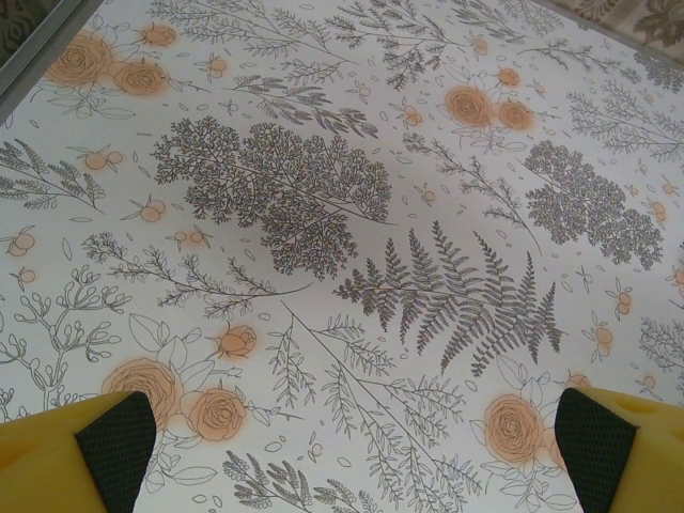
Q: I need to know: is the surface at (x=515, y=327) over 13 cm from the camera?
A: yes
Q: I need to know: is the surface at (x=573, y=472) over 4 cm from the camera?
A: yes
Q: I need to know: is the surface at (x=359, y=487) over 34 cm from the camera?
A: no
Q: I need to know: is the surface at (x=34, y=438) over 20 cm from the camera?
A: no
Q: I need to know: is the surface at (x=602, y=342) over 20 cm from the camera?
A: yes
